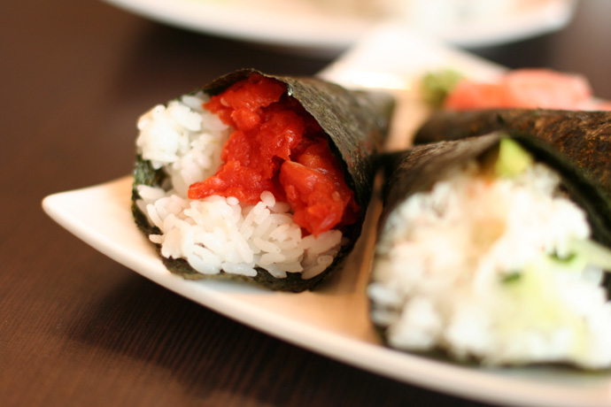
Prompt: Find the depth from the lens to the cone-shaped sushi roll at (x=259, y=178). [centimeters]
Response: Approximately 18cm.

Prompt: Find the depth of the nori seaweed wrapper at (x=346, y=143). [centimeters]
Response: Approximately 18cm.

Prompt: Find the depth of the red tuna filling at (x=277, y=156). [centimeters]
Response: Approximately 18cm.

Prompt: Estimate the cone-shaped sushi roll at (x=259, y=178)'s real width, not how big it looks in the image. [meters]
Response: Close to 0.05m.

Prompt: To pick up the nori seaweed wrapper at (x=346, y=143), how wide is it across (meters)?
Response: About 0.05m.

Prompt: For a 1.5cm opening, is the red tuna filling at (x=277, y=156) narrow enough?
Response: no

